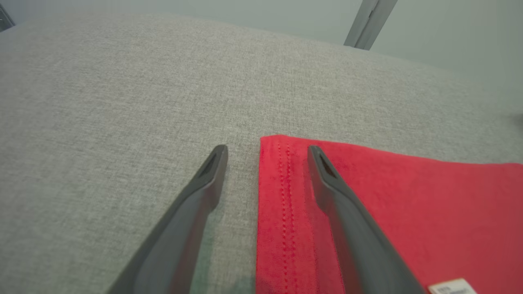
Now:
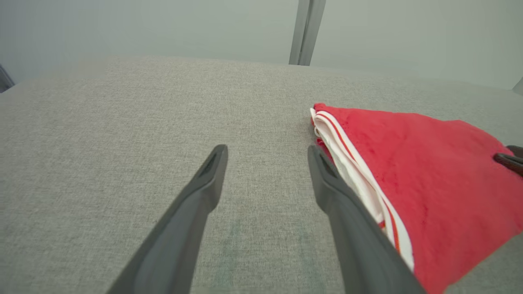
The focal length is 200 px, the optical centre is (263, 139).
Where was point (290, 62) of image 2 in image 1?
[345, 42]
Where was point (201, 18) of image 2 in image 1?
out of view
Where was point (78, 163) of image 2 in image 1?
[2, 270]
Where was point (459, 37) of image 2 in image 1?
out of view
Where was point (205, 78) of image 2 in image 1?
[252, 68]
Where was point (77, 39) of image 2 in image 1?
out of view
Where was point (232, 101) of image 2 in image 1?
[302, 129]
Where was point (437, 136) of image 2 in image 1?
out of view
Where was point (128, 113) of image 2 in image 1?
[112, 139]
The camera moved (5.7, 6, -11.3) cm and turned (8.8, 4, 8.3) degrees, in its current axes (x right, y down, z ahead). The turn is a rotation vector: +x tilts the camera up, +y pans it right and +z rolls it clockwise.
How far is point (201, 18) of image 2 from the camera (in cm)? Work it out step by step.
In image 1: out of view, so can't triangulate
Depth by eye ≈ 56.0 cm
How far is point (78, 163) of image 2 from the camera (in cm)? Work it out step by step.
In image 1: (2, 270)
Lens distortion: too large to triangulate
Depth by eye ≈ 16.7 cm
